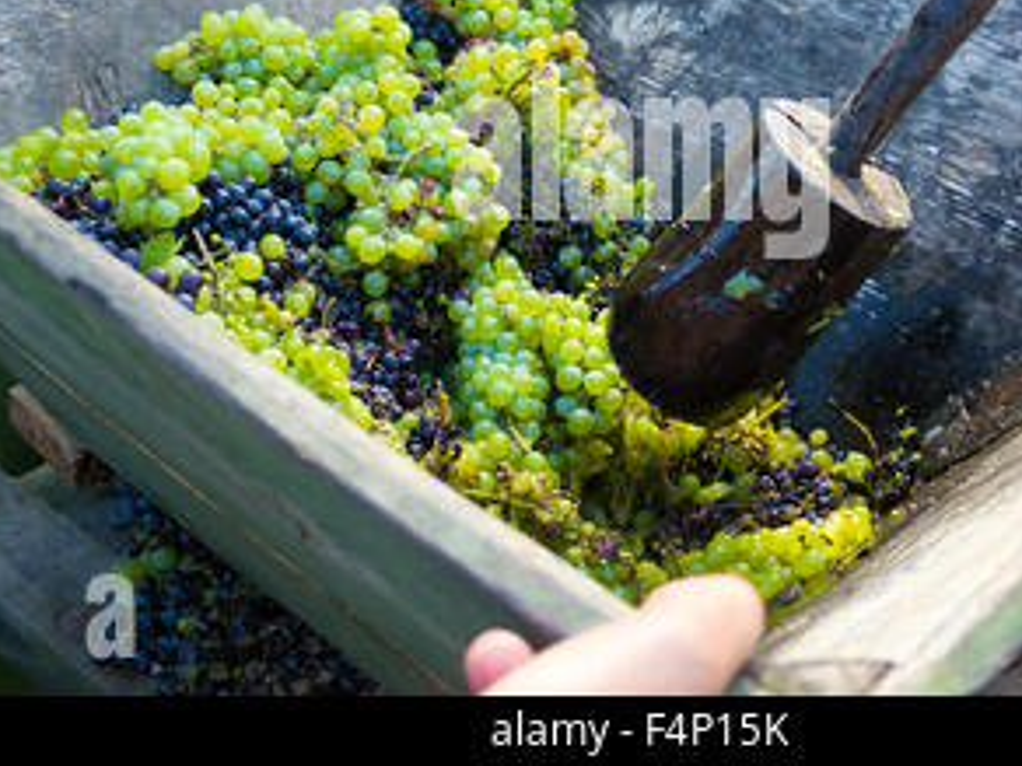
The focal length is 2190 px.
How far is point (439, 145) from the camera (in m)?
1.47
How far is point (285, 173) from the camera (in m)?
1.46
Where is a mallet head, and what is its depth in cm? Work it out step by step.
Position in the image: (754, 271)
Opposite edges: (645, 396), (866, 169)
Size in pixels = √((866 - 645)² + (396 - 169)²) = 317 px
True size ≈ 20.3 cm
Distance from the camera = focal length · true size / size in pixels = 2190 · 20.3 / 317 = 140.2 cm
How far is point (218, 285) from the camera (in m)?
1.35
